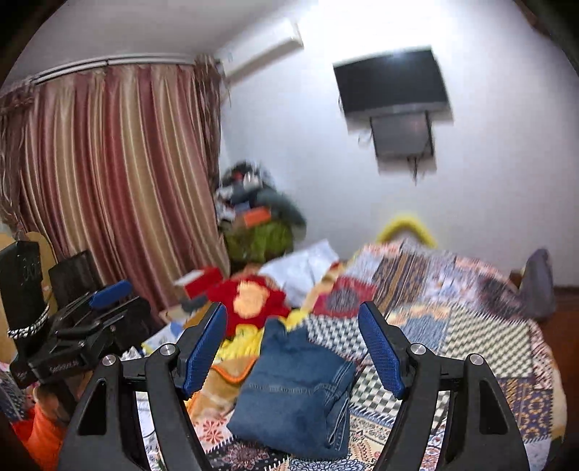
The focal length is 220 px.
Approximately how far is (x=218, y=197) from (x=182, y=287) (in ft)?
3.682

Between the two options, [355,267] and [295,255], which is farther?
[295,255]

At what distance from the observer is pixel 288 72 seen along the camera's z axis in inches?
58.91

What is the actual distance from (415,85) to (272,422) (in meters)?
1.702

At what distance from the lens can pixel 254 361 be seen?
1.583 ft

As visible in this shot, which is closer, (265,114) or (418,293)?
(418,293)

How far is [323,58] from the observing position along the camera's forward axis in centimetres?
128.7

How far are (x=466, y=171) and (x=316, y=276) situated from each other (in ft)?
3.932

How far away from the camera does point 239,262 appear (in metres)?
1.960

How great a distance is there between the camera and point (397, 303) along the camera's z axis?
2.060ft

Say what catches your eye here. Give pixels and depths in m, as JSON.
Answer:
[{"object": "patterned bedspread", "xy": [452, 308], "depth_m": 0.473}, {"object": "striped curtain", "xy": [108, 180], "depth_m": 1.216}]

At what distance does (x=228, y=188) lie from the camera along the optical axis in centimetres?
191.8

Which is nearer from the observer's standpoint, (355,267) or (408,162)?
(355,267)

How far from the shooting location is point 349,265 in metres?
0.836

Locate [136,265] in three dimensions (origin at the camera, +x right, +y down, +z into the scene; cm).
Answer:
(-119.8, 16.0, 139.2)

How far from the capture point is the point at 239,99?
187.5cm

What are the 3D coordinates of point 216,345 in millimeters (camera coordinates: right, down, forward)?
(-36, 48, 94)

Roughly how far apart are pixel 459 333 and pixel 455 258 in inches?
18.20
